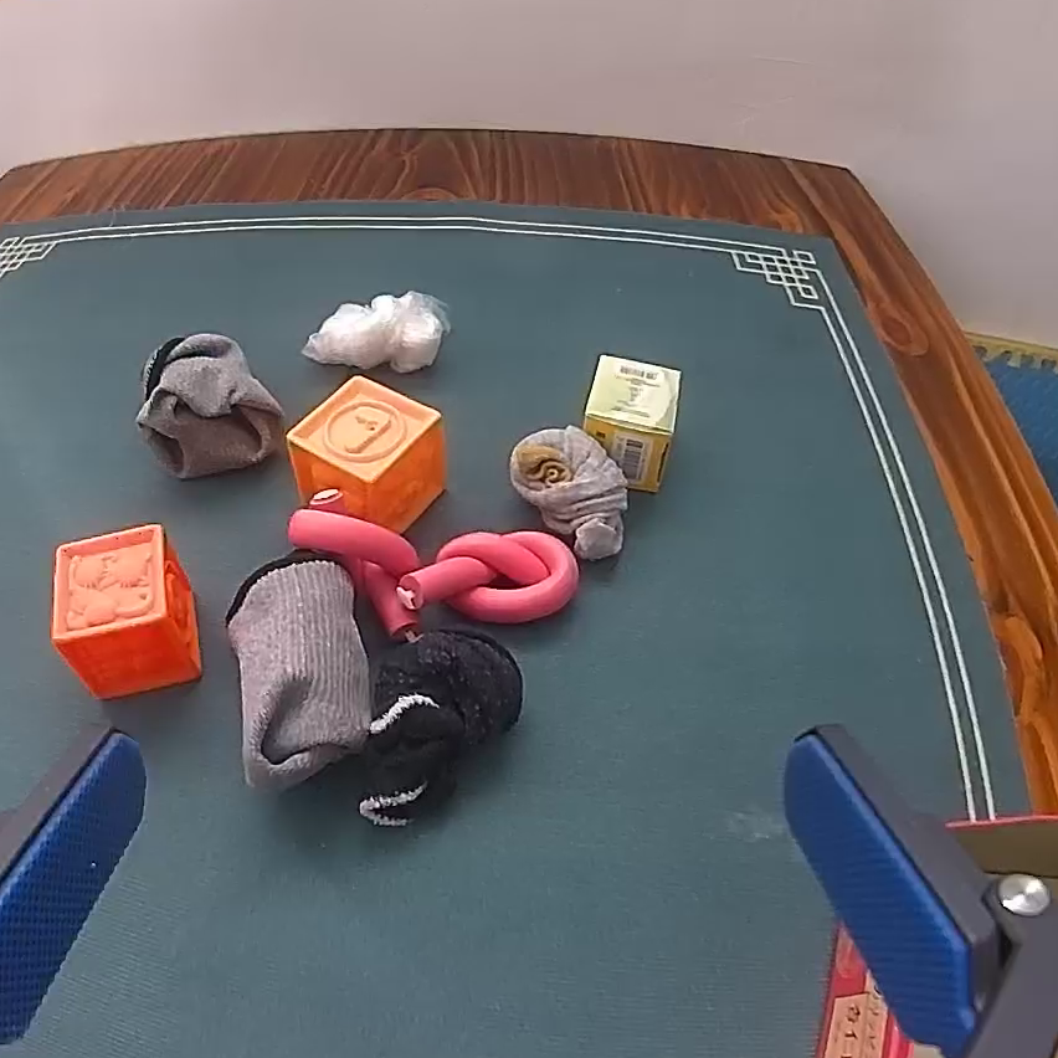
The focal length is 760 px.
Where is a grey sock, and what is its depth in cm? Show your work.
Location: (293, 636)
Endpoints: (240, 675), (367, 660)
Apparent size = √((367 − 240)² + (675 − 660)²) = 128 px
True size ≈ 5.0 cm
Depth = focal length × true size / apparent size = 760 × 5.0 / 128 = 29.7 cm
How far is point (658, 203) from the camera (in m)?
0.614
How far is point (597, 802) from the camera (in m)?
0.292
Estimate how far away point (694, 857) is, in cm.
27.4
